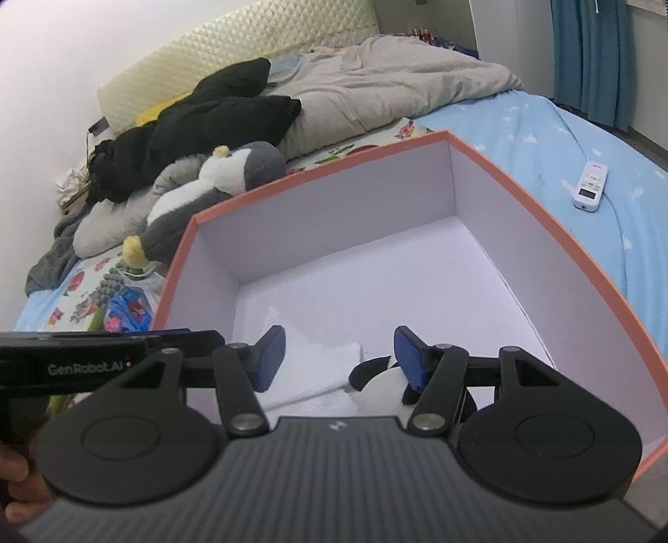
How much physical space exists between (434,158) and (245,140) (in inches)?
15.04

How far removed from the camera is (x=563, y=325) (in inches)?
7.12

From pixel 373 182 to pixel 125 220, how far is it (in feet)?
2.076

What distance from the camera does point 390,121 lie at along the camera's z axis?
0.627 meters

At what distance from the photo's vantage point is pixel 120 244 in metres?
0.637

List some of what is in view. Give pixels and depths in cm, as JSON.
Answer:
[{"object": "small black-and-white plush", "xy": [380, 391], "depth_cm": 14.9}, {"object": "grey duvet", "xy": [376, 84], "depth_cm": 67.9}, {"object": "white remote", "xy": [590, 186], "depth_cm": 32.2}]

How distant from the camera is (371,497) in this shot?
0.133 feet

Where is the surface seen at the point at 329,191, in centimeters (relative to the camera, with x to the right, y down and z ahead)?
(-1.0, -7.5, 33.4)

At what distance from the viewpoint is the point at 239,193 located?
1.518 feet

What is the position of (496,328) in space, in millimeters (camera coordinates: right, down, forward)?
(142, 62, 250)

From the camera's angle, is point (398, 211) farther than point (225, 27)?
No

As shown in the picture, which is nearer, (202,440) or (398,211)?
(202,440)

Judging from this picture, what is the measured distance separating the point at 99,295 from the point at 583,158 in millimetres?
866

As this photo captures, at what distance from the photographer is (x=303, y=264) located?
0.391 metres

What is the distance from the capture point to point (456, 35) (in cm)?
142.1

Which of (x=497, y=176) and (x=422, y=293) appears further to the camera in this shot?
(x=422, y=293)

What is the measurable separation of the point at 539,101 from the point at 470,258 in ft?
1.925

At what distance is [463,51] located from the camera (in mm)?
1404
